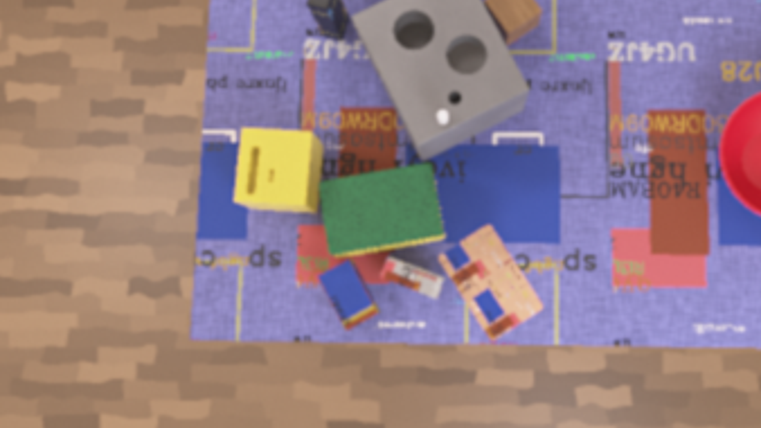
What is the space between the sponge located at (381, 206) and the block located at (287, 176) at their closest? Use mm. 6mm.
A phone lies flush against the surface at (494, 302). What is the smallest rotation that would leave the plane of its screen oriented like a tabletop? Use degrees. 0 deg.
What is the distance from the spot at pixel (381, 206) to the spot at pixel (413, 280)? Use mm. 68mm.
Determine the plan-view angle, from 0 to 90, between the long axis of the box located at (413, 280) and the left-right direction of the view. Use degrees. 21 deg.
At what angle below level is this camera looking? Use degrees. 81 deg.
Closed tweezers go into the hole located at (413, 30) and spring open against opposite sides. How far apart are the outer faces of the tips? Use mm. 34mm.
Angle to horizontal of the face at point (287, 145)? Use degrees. 0 deg.
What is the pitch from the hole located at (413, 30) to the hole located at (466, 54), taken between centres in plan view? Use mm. 47mm.
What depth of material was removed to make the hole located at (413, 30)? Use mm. 27mm.
